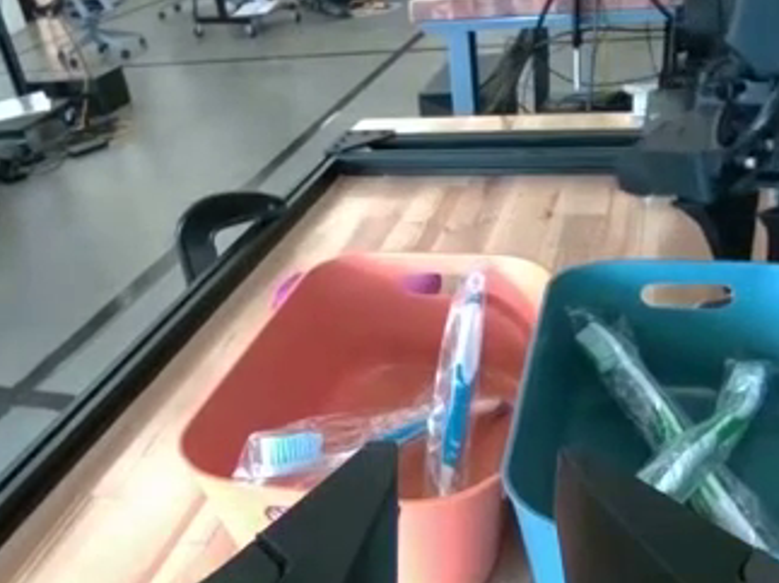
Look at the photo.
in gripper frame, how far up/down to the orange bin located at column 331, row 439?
9.9 centimetres down
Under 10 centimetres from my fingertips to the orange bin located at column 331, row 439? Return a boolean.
False
